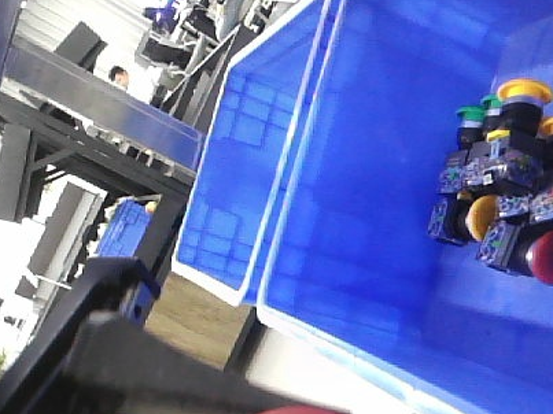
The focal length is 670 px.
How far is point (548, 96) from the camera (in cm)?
49.6
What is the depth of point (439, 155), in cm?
61.6
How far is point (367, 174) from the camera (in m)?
0.595
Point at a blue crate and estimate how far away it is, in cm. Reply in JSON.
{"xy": [253, 143], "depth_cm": 101.3}
